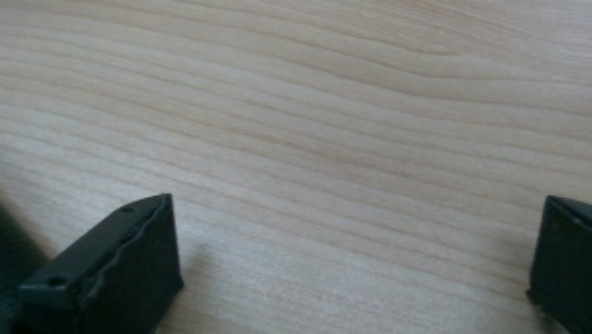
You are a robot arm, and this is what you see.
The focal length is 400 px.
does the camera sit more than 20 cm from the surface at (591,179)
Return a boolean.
False
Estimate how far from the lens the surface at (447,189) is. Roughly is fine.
Approximately 11 cm.
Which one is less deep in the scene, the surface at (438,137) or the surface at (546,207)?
The surface at (546,207).
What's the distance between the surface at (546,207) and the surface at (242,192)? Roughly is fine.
Approximately 7 cm.
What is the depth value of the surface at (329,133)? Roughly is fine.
Approximately 12 cm.
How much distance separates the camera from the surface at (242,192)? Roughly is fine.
Approximately 11 cm.
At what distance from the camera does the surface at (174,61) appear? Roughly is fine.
Approximately 13 cm.
